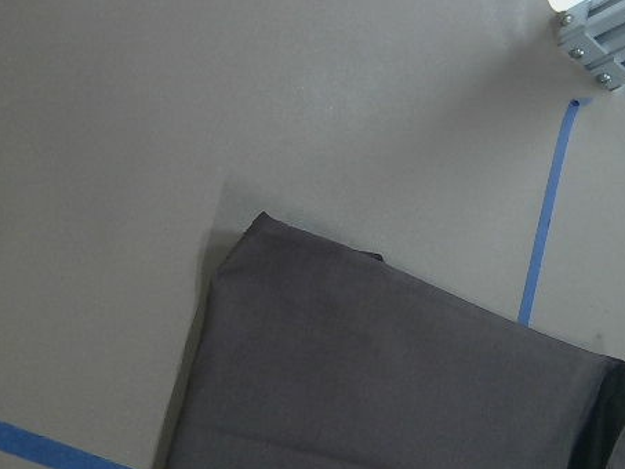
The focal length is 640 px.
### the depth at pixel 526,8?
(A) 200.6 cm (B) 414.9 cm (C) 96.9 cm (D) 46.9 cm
(D)

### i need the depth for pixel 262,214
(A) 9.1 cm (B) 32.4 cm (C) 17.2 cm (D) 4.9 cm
(B)

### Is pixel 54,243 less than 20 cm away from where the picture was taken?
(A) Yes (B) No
(B)

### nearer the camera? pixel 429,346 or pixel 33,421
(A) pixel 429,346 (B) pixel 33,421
(B)

